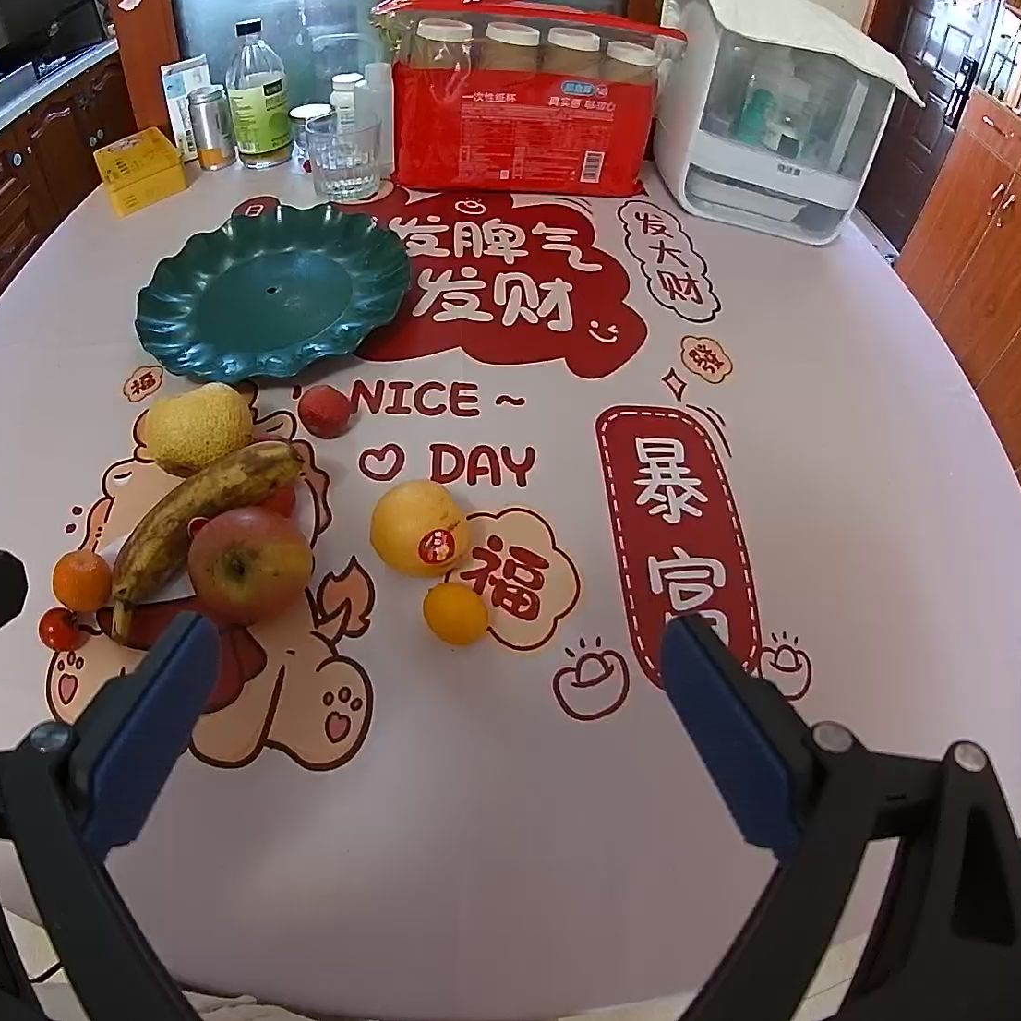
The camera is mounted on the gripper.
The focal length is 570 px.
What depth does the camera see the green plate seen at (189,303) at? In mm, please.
458 mm
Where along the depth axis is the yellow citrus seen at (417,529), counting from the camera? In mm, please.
293 mm
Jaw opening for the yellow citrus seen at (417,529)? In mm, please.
51 mm
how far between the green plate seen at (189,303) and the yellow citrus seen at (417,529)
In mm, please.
321 mm
